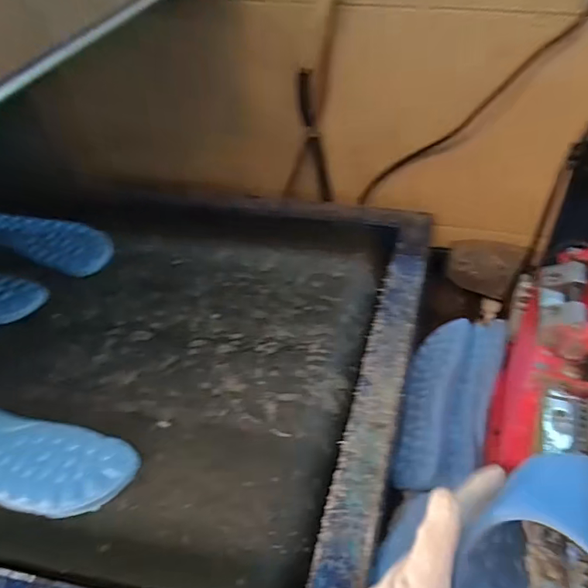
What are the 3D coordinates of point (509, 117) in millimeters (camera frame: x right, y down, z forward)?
(275, -216, 621)

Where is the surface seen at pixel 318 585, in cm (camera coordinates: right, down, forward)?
(1.8, 23.1, 35.0)

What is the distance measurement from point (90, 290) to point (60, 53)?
34.2cm

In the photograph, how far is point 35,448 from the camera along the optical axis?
49.1 centimetres

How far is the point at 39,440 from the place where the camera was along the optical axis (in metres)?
0.50

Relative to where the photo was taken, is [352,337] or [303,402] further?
[352,337]

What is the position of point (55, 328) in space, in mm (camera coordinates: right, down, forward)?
(-274, 51, 630)

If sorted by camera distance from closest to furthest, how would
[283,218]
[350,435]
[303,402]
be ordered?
[350,435] → [303,402] → [283,218]

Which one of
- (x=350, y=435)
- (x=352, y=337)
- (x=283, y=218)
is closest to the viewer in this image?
(x=350, y=435)

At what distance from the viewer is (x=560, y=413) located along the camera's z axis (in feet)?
1.07

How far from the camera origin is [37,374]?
1.882ft

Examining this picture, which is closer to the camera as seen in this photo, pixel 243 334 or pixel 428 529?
pixel 428 529

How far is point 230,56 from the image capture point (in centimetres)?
67.6

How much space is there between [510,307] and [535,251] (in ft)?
0.28

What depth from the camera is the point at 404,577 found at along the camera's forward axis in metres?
0.26

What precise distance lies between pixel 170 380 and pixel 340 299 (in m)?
0.22

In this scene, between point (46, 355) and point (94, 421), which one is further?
point (46, 355)

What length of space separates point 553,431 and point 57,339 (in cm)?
54.5

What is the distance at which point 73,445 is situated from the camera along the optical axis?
1.614 feet

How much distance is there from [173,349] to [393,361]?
0.815 ft

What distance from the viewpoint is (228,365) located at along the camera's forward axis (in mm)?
543

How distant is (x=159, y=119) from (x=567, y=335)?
57.2 cm

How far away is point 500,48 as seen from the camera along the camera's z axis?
0.57 meters
